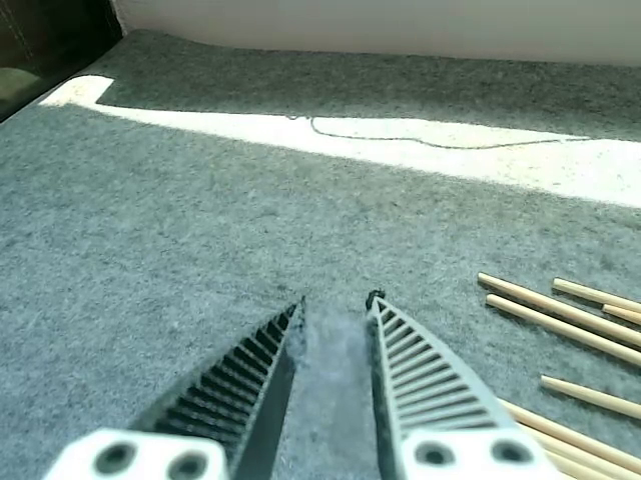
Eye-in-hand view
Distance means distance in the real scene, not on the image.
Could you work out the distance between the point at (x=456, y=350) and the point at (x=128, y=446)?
17.5 cm.
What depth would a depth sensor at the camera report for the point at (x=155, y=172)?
35.6 cm.
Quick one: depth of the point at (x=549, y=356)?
21.2 cm.
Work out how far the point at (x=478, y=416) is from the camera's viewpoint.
8.7 cm.
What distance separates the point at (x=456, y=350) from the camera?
22.0 cm.
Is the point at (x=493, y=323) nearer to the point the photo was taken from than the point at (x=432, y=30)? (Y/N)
Y.
